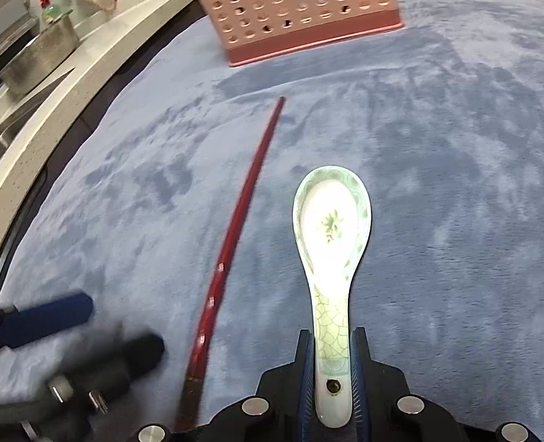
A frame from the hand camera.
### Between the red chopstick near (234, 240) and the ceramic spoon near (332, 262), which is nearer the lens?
The ceramic spoon

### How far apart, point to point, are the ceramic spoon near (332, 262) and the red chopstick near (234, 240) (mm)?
61 millimetres

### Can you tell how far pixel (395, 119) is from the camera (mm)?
197 millimetres

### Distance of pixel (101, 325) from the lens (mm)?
189 millimetres

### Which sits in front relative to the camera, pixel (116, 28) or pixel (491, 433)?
Pixel (491, 433)

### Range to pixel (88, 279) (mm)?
217 millimetres

